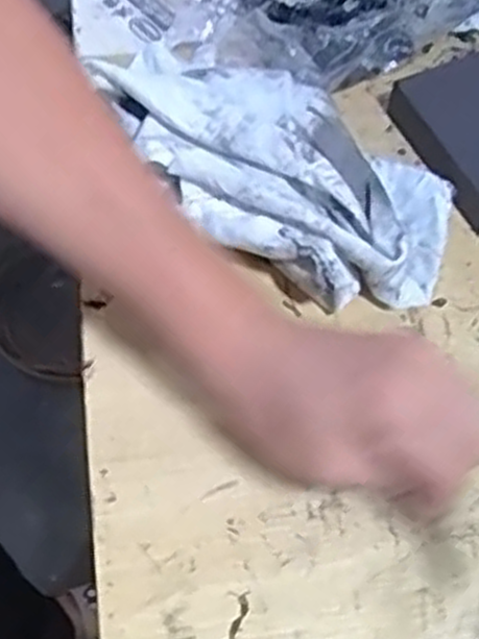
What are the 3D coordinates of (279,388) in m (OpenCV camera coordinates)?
(0.016, 0.028, 0.325)

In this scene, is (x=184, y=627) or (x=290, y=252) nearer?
(x=184, y=627)

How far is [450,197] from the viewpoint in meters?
0.453

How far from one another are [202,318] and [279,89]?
169 millimetres

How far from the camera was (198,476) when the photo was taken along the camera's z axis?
1.234 ft

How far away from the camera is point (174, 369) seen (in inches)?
15.73

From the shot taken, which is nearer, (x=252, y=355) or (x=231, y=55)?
(x=252, y=355)

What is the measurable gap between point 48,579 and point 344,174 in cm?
91.7

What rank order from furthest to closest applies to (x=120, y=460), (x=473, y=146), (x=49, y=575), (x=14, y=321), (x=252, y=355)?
1. (x=14, y=321)
2. (x=49, y=575)
3. (x=473, y=146)
4. (x=120, y=460)
5. (x=252, y=355)

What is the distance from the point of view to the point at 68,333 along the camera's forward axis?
1425mm

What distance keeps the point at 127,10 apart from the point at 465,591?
411 millimetres

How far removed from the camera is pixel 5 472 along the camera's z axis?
1263mm

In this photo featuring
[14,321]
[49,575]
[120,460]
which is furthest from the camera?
[14,321]

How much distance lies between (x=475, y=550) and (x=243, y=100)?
0.828ft

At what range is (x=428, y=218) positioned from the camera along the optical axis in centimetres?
45.0

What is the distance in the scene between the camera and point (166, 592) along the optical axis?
0.350m

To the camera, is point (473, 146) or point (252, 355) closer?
point (252, 355)

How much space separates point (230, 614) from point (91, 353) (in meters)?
0.142

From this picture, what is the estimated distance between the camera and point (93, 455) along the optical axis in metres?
0.379

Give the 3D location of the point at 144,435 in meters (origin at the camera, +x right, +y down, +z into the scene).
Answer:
(-0.045, 0.055, 0.384)

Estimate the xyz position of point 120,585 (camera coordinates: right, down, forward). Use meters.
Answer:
(-0.052, 0.116, 0.350)

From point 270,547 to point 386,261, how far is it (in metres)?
0.144

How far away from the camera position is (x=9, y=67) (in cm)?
32.1
